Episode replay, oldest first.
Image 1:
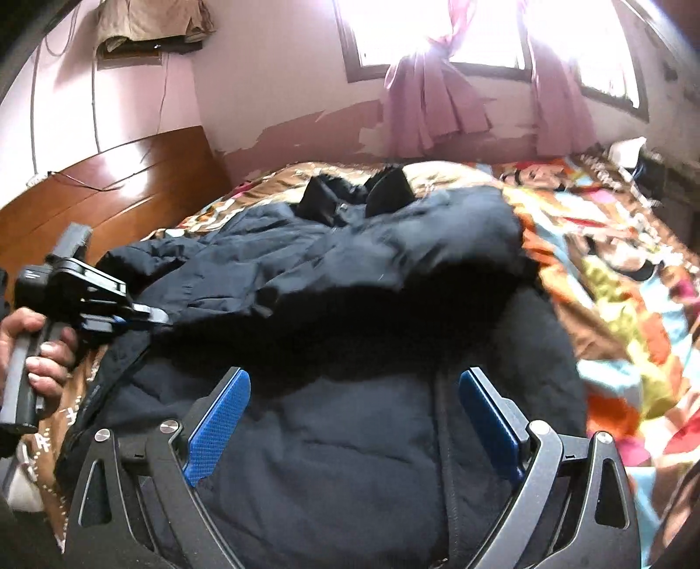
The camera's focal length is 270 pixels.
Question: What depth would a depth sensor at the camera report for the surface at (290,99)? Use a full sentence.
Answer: From where the picture was taken, the surface at (290,99) is about 108.1 cm away.

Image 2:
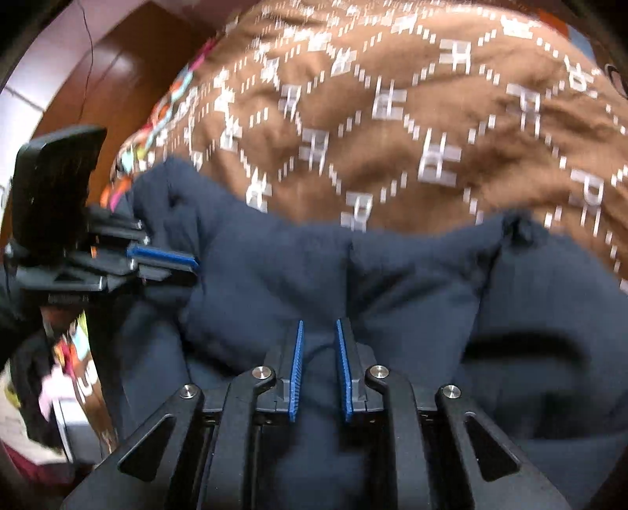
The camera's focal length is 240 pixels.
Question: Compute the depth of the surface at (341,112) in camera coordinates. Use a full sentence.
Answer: The camera sees the surface at (341,112) at a depth of 15.4 cm.

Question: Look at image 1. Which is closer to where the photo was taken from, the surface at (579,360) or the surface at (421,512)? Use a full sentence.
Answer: The nearer to the camera, of the surface at (579,360) and the surface at (421,512), is the surface at (421,512).

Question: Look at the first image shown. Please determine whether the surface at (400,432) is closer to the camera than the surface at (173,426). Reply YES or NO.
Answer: NO

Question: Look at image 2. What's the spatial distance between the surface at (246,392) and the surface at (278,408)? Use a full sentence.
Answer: Taking depth into account, the surface at (246,392) and the surface at (278,408) are 1.2 cm apart.

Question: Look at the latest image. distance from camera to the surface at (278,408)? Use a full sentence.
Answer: The surface at (278,408) sits 6.9 cm from the camera.

